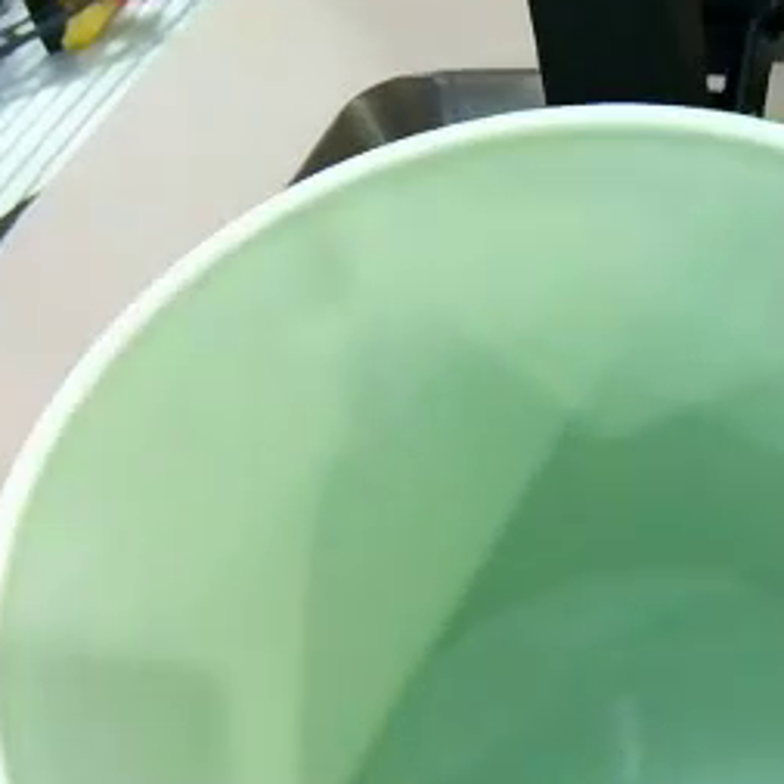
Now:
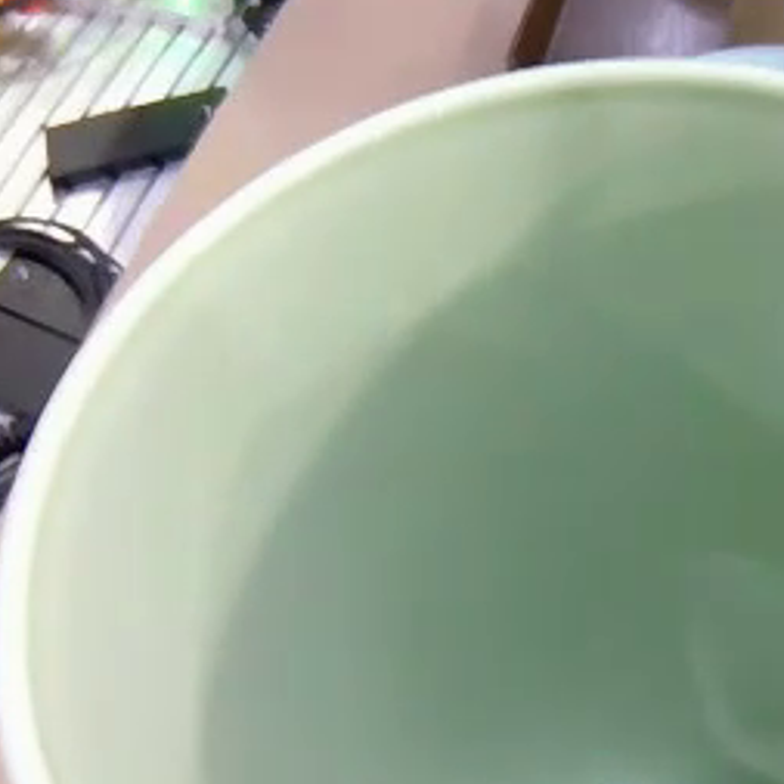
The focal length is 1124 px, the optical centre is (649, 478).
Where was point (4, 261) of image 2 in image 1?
hidden
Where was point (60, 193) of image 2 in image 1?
hidden
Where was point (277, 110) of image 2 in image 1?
out of view
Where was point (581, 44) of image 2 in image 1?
out of view
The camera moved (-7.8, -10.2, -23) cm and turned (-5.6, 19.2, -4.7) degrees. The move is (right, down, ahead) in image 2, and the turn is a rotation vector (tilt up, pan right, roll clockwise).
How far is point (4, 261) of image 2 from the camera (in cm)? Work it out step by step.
Match in image 1: hidden, so can't triangulate
Depth by eye: about 68.9 cm
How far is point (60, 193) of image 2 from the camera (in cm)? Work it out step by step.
Match in image 1: hidden, so can't triangulate
Depth by eye: about 73.6 cm
